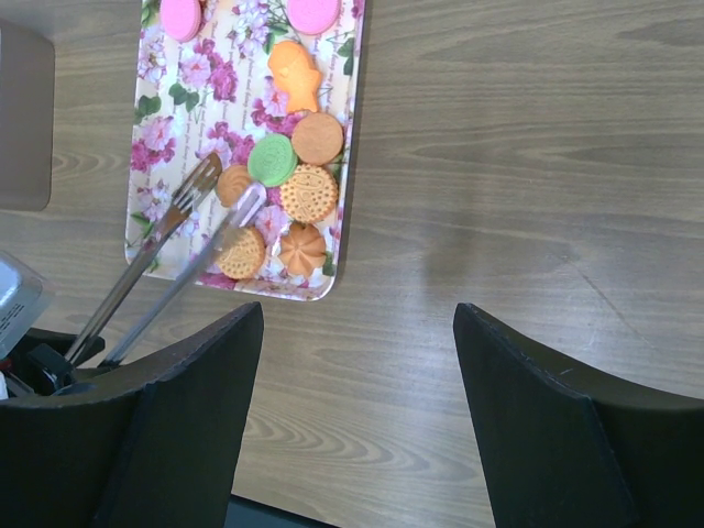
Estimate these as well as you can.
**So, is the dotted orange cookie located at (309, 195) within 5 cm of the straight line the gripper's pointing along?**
no

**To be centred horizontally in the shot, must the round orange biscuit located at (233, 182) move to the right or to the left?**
right

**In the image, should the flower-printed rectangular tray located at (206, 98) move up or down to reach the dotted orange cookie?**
down

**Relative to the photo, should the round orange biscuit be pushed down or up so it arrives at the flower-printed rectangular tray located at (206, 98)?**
up

